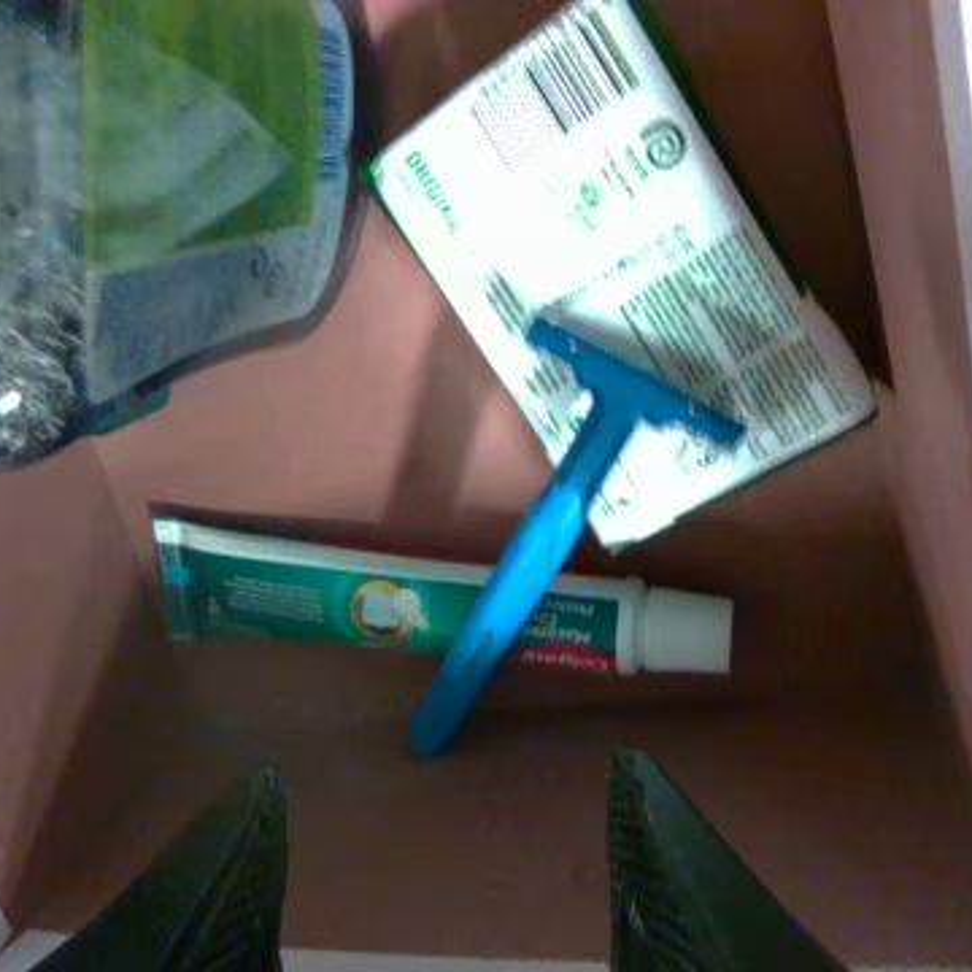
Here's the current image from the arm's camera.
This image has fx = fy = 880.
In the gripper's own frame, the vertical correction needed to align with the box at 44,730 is 0.066 m down.
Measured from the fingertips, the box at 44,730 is 0.142 m away.
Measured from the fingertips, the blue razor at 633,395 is 0.086 m away.
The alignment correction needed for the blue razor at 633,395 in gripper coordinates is 0.036 m to the right and 0.021 m up.
